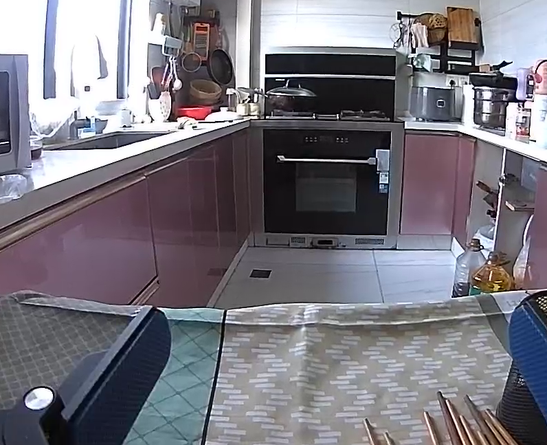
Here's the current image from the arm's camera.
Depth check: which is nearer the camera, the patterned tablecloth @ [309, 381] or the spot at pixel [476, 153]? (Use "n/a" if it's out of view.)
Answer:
The closer one is the patterned tablecloth @ [309, 381].
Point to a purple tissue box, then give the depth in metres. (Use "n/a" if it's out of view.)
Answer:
n/a
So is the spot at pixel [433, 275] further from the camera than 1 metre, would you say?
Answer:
yes
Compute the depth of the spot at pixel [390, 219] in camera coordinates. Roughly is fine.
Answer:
Estimated at 2.5 metres.
